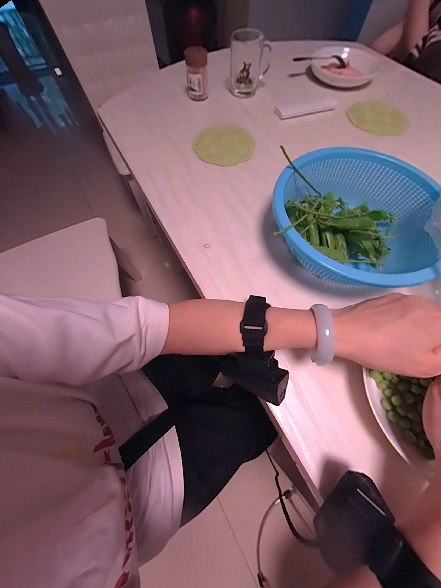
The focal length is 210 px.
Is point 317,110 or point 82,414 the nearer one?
point 82,414

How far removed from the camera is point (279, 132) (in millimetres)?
500

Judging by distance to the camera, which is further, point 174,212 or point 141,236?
point 141,236

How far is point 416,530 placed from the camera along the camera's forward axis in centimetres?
15.7

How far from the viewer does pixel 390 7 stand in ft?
3.673

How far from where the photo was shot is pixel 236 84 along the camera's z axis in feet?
1.755

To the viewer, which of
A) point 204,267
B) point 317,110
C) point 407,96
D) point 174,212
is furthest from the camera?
point 407,96

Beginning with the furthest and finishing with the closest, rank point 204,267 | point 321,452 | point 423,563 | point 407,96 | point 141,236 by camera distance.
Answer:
point 141,236 → point 407,96 → point 204,267 → point 321,452 → point 423,563

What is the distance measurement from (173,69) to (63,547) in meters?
0.957

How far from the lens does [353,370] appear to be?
247mm

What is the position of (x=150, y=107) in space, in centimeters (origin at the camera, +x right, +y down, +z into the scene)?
(-20.7, -55.1, 60.8)

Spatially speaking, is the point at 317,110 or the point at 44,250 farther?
the point at 44,250

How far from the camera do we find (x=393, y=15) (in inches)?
45.06

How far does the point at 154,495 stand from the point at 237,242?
0.461m

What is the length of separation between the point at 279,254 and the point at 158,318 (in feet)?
0.687

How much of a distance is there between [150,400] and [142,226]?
1137mm

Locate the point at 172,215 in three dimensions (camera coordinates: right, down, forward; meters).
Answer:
(-0.084, -0.137, 0.358)

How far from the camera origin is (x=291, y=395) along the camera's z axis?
0.782ft

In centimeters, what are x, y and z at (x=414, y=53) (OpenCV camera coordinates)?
(59.3, -73.5, 62.7)

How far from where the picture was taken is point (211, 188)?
15.07 inches

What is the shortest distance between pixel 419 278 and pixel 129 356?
327 millimetres

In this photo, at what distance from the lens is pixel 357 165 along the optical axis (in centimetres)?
31.9

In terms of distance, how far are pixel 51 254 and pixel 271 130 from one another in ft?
2.962
